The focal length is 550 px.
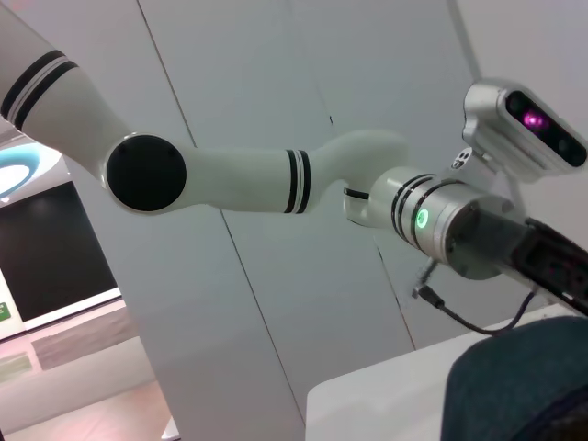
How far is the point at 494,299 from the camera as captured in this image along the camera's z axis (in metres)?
1.522

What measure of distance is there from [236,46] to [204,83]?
0.137 meters

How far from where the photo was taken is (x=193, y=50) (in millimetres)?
1578

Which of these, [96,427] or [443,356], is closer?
[443,356]

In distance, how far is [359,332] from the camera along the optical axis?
5.272 feet

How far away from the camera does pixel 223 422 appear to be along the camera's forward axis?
1677 millimetres

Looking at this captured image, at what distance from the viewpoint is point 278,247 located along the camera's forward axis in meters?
1.611

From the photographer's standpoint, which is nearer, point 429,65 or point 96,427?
point 429,65

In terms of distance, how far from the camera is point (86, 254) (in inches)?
203.63

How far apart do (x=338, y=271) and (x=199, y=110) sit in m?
0.608

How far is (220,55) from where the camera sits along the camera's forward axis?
5.161 ft

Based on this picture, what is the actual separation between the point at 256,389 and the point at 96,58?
1.064 m

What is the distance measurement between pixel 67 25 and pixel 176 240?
0.681 meters

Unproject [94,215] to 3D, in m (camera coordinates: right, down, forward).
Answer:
(-0.613, -0.021, 1.664)

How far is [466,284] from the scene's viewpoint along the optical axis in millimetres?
1536

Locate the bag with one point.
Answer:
(524, 386)

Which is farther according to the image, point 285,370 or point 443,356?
point 285,370

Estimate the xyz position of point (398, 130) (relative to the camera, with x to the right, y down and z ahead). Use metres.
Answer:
(0.269, -0.254, 1.531)
